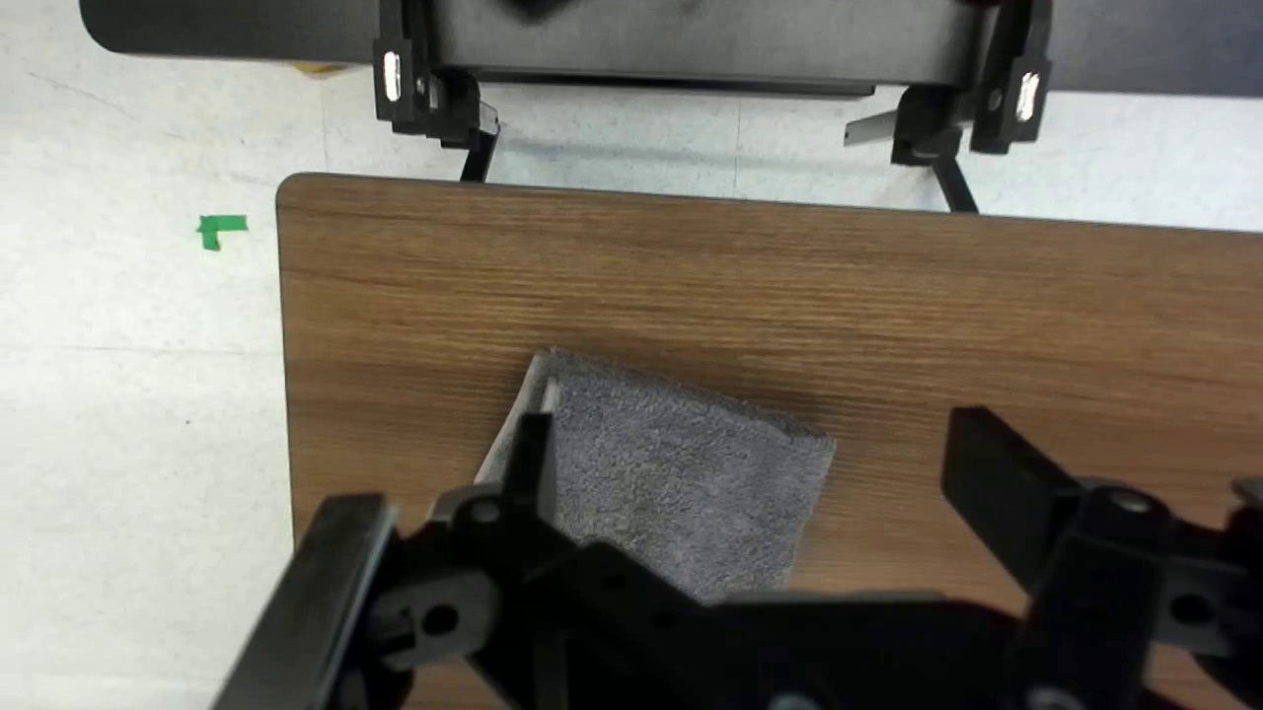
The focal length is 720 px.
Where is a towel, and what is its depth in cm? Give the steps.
Pixel: (680, 472)
Opposite edges: (515, 400), (802, 535)
Size in the image = sqrt((802 - 515)**2 + (535 - 400)**2) = 317 px
Physical size ~ 17.6 cm
Distance from the camera = focal length * physical size / size in the image = 720 * 17.6 / 317 = 40.0 cm
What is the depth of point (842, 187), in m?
1.067
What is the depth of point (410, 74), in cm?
30.1
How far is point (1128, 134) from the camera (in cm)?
100.6
